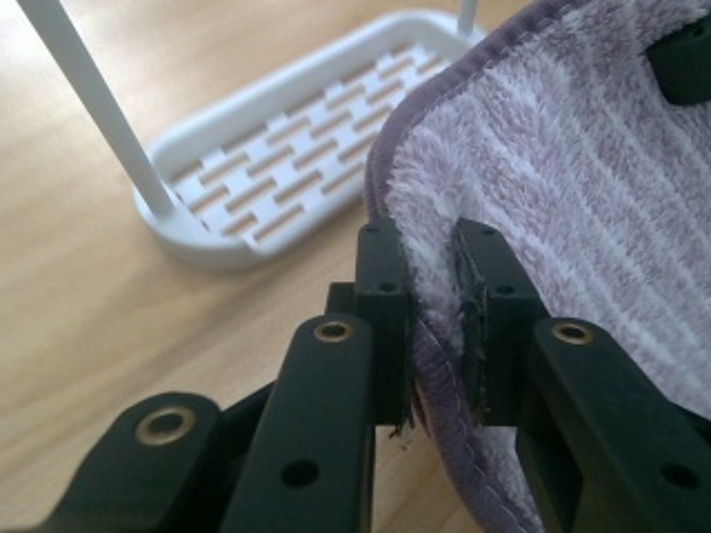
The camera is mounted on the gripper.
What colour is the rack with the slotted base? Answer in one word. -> White
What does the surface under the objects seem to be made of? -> Light wood or wood-look laminate
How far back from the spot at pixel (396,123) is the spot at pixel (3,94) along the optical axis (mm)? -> approximately 118 millimeters
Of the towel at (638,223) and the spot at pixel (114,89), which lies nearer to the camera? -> the towel at (638,223)
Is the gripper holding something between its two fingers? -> Yes, the gripper is pinching the edge of a fluffy cloth.
